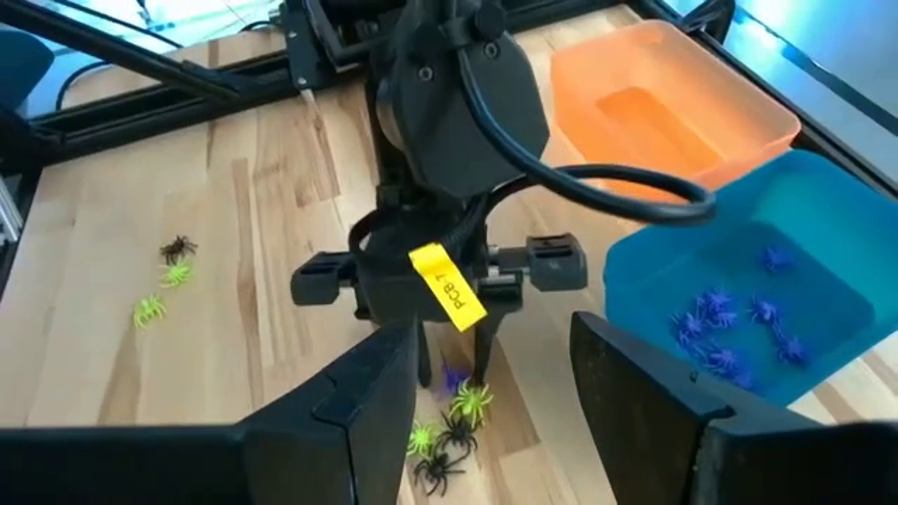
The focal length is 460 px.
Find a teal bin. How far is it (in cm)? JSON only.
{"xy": [793, 251], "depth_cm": 35.0}
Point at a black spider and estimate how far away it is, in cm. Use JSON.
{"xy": [438, 465], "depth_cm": 29.1}
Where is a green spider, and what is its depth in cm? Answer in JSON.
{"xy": [472, 400], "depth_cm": 31.2}
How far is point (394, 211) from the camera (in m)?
0.24
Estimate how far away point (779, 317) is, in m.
0.32
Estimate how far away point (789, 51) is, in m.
1.83
